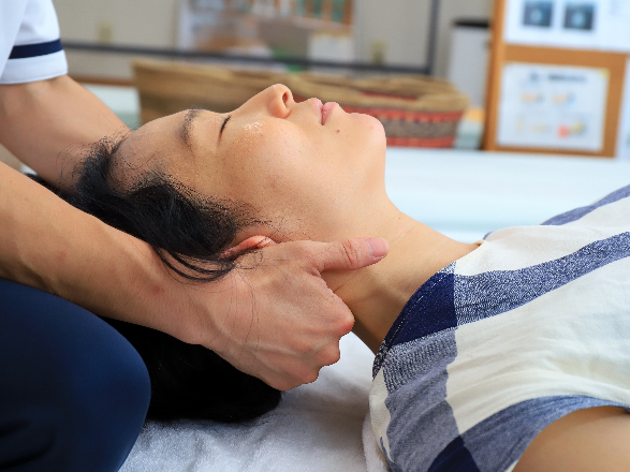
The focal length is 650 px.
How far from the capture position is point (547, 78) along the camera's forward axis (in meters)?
2.85

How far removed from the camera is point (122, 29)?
12.9 ft

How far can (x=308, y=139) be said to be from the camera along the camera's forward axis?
0.97 m

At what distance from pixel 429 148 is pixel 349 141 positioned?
72.1 inches

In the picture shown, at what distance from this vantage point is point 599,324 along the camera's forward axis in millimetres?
795

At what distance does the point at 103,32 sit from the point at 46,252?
356cm

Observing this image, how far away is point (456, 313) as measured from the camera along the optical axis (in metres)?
0.87

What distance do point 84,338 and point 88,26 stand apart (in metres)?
3.66

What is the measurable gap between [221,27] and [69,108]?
2735mm

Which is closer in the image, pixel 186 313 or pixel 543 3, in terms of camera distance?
pixel 186 313

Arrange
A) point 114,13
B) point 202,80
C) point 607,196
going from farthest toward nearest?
point 114,13 > point 202,80 > point 607,196

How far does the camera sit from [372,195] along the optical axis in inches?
39.0

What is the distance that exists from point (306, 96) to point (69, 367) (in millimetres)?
1956

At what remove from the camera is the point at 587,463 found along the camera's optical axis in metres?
0.68

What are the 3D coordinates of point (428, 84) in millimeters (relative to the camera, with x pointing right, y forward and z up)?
(509, 2887, 679)

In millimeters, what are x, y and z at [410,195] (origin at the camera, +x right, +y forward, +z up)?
(294, 1984, 124)

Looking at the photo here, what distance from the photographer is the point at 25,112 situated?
4.47ft

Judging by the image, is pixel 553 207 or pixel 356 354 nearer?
pixel 356 354

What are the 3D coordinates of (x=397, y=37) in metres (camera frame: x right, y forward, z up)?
(0.52, 4.08, 1.26)

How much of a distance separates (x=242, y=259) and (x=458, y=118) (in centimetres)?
205

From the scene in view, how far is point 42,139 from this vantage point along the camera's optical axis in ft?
4.46

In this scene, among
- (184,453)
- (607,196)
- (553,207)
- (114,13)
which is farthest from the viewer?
(114,13)

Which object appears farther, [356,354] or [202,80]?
[202,80]
